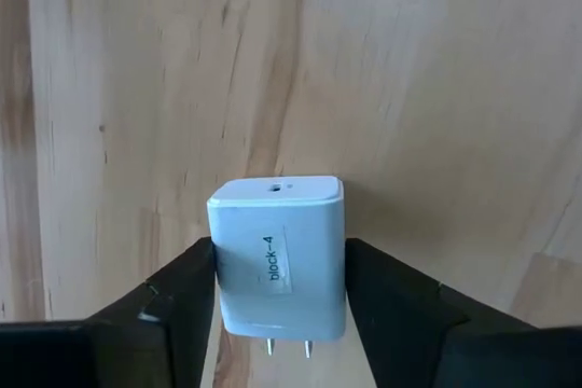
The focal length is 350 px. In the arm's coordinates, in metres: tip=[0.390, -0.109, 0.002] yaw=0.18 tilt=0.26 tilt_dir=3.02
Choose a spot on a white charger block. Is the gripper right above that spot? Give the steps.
White charger block: pixel (279, 259)
Going straight down, the gripper lands at: (289, 257)
Gap right in the image ≈ 0.000 m
Gap up in the image ≈ 0.007 m
Image right, in the arm's axes = (cos(yaw), sin(yaw)) = (cos(0.18), sin(0.18)) = (0.984, 0.179)
Image up, in the arm's axes = (-sin(yaw), cos(yaw)) = (-0.179, 0.984)
Move = gap right × image right + gap up × image up = 0.000 × (0.984, 0.179) + 0.007 × (-0.179, 0.984) = (-0.001, 0.007) m
Target = tip + move = (0.390, -0.109) + (-0.001, 0.007) = (0.389, -0.102) m
Distance to move = √((-0.001)² + 0.007²) = 0.007 m
Lined up (within 0.02 m)? 0.007 < 0.02, so yes
